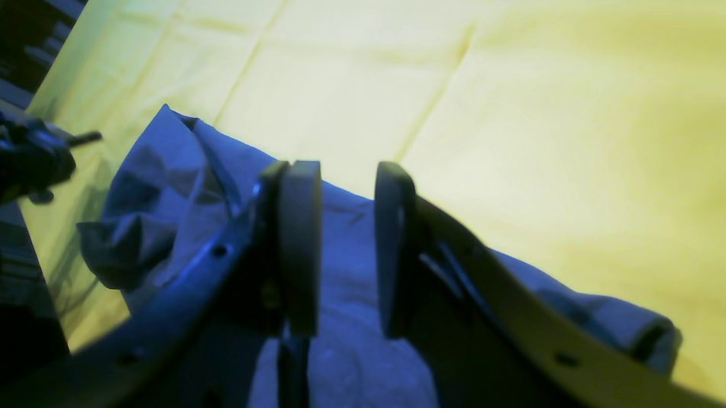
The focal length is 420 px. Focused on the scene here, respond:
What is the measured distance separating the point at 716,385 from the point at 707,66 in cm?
14.1

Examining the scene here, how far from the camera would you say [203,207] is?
12.74 inches

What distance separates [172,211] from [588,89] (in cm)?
31.9

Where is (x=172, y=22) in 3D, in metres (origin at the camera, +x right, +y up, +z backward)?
(-0.258, 0.245, -0.556)

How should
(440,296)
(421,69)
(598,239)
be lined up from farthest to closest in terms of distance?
(421,69) → (598,239) → (440,296)

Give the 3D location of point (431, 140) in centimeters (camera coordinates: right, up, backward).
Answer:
(4.3, 4.0, -26.7)

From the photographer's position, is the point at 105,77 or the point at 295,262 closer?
the point at 295,262

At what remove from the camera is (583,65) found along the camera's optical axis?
0.762 ft

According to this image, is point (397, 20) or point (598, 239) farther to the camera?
point (397, 20)

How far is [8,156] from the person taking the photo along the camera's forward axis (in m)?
0.395

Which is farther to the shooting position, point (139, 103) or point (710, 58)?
point (139, 103)

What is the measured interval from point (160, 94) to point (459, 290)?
1.700 ft

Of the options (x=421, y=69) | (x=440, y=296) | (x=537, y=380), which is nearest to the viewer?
(x=537, y=380)

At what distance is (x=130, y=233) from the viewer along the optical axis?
0.346m

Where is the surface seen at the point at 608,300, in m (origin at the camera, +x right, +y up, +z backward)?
(0.093, -0.037, -0.163)

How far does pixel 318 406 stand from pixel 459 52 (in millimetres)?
238

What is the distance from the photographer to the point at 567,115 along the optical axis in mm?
227

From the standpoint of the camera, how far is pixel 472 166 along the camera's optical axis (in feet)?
0.806

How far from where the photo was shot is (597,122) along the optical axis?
0.715 feet

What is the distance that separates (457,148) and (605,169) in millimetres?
79

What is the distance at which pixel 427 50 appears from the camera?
295 millimetres

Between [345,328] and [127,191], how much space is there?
10.23 inches

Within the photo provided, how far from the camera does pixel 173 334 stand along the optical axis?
6.2cm
